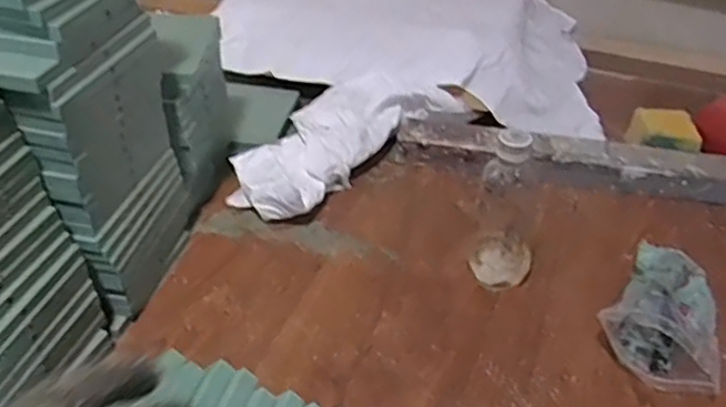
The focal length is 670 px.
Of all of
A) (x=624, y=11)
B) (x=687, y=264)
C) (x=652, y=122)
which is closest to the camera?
(x=687, y=264)

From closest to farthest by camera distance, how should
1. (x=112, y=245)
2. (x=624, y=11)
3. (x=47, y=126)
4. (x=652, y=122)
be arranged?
1. (x=47, y=126)
2. (x=112, y=245)
3. (x=652, y=122)
4. (x=624, y=11)

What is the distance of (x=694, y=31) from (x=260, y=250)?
81.4cm

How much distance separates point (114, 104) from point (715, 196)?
64.7cm

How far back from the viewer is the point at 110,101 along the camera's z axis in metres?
0.547

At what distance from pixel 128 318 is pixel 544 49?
0.803 m

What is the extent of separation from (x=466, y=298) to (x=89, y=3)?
16.22 inches

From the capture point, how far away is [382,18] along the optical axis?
0.952 metres

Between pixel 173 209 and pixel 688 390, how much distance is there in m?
0.509

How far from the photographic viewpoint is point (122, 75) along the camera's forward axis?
0.554 meters

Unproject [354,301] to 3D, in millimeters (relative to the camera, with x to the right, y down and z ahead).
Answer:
(-8, 95, 653)

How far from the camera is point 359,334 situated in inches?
24.55

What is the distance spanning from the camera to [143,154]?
60.6cm

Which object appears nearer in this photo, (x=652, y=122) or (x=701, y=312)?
(x=701, y=312)

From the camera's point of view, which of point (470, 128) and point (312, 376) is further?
point (470, 128)

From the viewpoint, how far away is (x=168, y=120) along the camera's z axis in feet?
2.128

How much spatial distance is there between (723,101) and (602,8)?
37.5 centimetres

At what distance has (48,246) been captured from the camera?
20.69 inches

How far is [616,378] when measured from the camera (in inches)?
23.02

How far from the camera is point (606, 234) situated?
749mm

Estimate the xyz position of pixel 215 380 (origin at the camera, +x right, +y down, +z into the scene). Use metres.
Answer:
(-0.090, 0.108, 0.413)

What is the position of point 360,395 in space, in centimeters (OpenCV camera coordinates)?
(-0.2, 16.2, 56.7)
